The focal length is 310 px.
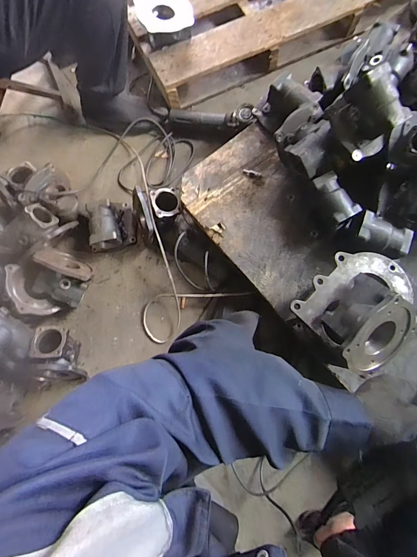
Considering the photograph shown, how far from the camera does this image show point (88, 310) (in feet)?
3.002

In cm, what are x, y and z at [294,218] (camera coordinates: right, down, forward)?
(23.6, -16.6, 82.7)

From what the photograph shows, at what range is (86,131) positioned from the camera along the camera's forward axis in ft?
3.399

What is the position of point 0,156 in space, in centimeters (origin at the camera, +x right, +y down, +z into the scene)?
(-68.2, -40.3, 103.0)

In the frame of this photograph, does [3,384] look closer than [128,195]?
Yes

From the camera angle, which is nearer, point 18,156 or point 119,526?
point 119,526

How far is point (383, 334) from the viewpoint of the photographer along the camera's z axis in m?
0.559

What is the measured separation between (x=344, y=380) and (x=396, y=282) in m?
0.261

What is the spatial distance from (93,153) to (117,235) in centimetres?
35.0

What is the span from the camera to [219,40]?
955 mm

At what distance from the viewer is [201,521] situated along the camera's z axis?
0.945 ft

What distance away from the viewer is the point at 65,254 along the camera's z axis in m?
0.896

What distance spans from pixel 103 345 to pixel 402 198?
89.1 centimetres

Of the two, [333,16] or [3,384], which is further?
[333,16]

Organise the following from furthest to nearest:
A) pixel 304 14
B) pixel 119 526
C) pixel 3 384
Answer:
pixel 304 14 > pixel 3 384 > pixel 119 526

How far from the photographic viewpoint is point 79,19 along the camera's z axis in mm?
704

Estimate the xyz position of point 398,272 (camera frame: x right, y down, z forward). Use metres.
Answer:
(0.408, -0.014, 0.640)

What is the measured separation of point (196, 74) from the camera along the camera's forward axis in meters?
0.918

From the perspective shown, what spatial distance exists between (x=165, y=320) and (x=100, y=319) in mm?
189

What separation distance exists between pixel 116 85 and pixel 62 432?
0.956 m

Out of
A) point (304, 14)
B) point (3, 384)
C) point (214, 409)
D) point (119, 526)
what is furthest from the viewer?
point (304, 14)

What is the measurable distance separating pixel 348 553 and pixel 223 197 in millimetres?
802

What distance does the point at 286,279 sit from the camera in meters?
0.794
